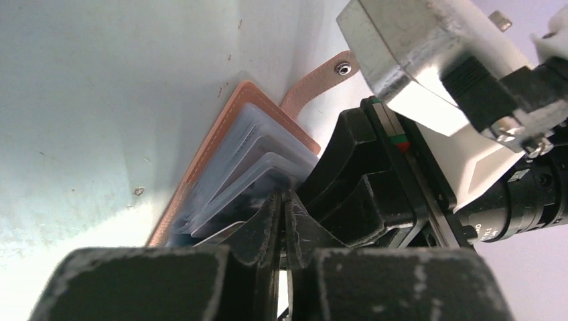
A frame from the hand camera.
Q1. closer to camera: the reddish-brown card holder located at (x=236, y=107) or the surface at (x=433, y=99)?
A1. The surface at (x=433, y=99) is the nearer one.

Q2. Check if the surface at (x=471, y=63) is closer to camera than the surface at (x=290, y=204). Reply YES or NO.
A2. YES

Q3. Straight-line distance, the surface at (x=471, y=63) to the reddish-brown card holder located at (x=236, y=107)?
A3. Looks like 10.4 centimeters.

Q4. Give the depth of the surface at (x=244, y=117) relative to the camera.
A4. The camera is 14.3 centimeters from the surface at (x=244, y=117).

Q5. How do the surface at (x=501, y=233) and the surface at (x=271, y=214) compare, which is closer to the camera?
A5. The surface at (x=271, y=214), it seems.

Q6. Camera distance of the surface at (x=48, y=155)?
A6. 9.0 centimeters from the camera.

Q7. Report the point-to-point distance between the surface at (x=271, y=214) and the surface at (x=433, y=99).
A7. My estimate is 6.5 centimeters.

